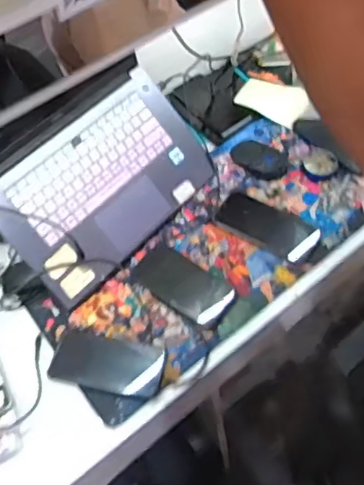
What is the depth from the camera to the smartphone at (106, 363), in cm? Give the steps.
Opposite edges: (54, 352), (162, 376)
Physical span across the line of sight ≈ 16.2 cm
Span in pixels = sqrt((162 - 54)^2 + (376 - 352)^2) = 111 px
Focal length ≈ 560 px
Distance from the camera = focal length * physical span / span in pixels = 560 * 16.2 / 111 = 81.7 cm
